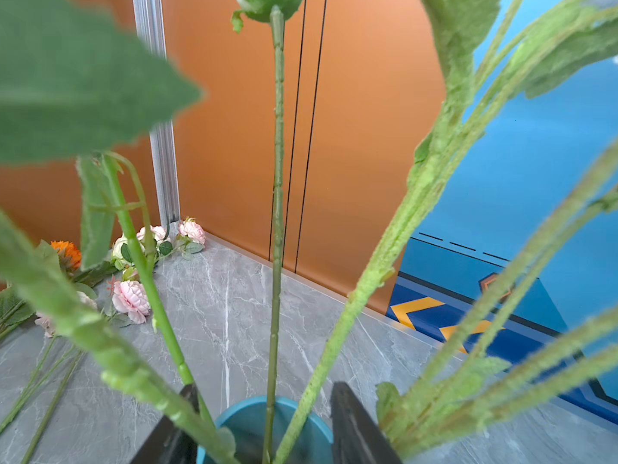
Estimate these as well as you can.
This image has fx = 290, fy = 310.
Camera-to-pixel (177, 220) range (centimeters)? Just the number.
80.6
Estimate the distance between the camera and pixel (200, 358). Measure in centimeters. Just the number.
41.4
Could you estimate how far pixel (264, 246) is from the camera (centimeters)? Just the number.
68.5
